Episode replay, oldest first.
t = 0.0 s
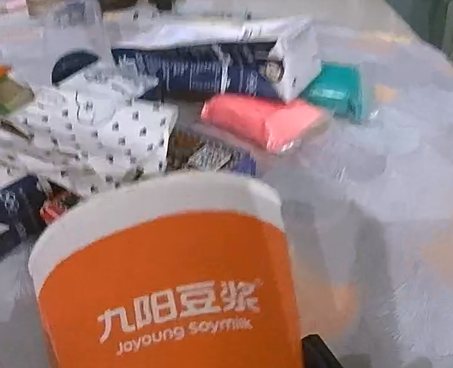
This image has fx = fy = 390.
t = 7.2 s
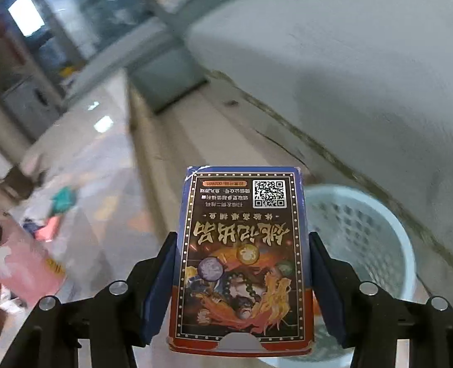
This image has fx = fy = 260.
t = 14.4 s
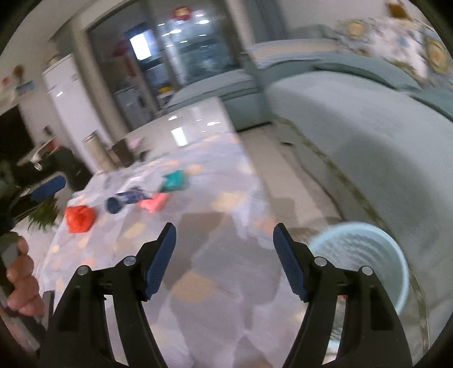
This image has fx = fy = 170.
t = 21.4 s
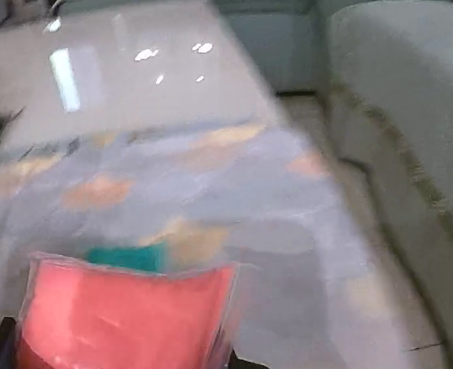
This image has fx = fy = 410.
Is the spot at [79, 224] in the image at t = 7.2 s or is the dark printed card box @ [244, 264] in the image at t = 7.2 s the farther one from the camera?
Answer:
spot at [79, 224] in the image at t = 7.2 s
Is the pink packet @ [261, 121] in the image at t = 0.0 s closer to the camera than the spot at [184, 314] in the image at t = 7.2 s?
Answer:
No.
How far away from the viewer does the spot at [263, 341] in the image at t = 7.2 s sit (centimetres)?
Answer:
8.4
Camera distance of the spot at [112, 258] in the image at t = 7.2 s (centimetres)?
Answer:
26.4
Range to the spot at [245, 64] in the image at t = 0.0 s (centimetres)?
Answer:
20.8
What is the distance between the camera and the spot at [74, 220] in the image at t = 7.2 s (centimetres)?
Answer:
35.4
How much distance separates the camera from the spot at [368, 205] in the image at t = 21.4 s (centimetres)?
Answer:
87.1
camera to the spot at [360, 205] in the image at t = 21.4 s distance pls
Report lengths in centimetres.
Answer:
87.2
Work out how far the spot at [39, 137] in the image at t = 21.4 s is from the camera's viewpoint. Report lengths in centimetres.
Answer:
39.6
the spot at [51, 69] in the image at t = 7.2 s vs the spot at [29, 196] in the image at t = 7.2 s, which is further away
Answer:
spot at [51, 69] in the image at t = 7.2 s
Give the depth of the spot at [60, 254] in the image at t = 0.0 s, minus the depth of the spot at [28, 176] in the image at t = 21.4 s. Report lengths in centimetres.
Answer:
-24.5
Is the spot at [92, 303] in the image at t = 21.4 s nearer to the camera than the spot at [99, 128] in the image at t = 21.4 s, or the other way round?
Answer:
spot at [92, 303] in the image at t = 21.4 s
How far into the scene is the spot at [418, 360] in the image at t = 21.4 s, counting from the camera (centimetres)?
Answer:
58.7
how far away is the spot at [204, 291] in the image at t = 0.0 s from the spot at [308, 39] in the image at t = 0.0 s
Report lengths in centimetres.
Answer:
17.7
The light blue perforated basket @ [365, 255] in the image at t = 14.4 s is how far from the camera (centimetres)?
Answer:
30.1
